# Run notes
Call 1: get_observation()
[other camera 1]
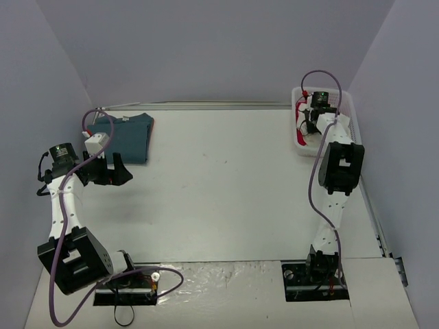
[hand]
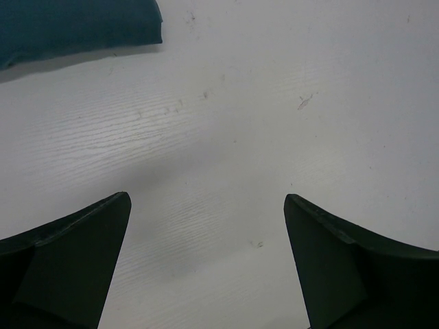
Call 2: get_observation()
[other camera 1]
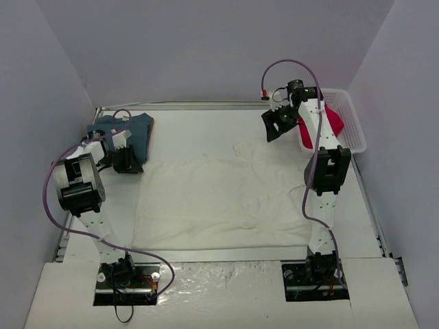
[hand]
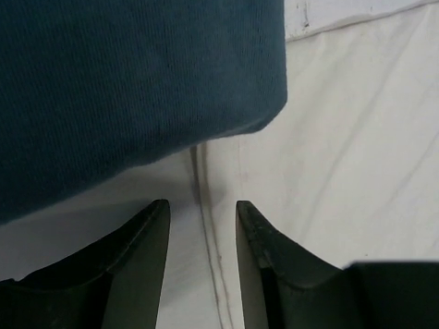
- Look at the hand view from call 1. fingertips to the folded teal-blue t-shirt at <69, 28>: 7.6 inches
